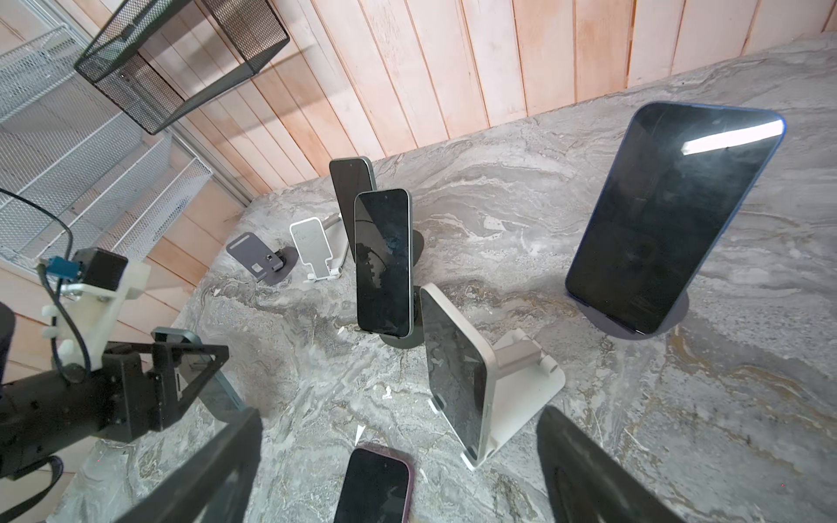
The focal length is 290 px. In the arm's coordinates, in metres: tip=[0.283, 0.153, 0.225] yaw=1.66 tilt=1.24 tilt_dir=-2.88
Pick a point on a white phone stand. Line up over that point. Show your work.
White phone stand: at (521, 408)
Spot straight below the gripper: (514, 489)
Gap right in the image ≈ 0.021 m
Gap up in the image ≈ 0.053 m
Image right, in the arm's axes = (cos(yaw), sin(yaw)) = (cos(1.66), sin(1.66)) = (-0.089, 0.996)
Image up, in the arm's axes = (-sin(yaw), cos(yaw)) = (-0.996, -0.089)
Move = gap right · image right + gap up · image up = 0.021 · (-0.089, 0.996) + 0.053 · (-0.996, -0.089) = (-0.055, 0.016) m
Goal = tip + move = (0.283, 0.153) + (-0.055, 0.016) = (0.228, 0.169) m
Length of the move = √((-0.055)² + 0.016²) = 0.057 m
Lined up before the move (within 0.02 m)? 0.057 ≥ 0.02, so no
